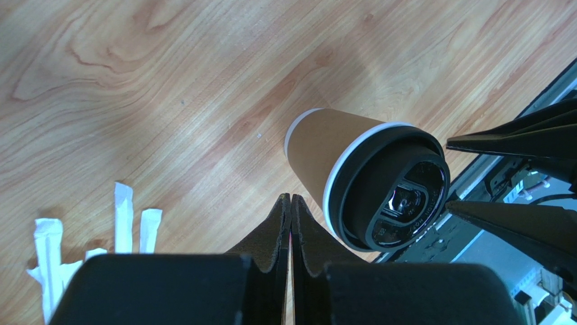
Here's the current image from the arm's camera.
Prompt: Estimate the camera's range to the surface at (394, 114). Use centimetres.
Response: I'd say 29.9 centimetres.

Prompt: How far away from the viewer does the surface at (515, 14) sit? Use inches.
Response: Roughly 12.6 inches from the viewpoint.

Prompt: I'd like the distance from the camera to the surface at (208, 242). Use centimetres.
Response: Roughly 26.2 centimetres.

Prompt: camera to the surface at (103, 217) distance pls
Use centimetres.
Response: Maybe 21.2 centimetres.

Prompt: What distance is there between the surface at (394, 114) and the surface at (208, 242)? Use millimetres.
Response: It's about 220 millimetres.

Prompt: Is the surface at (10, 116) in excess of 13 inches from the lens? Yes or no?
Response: no

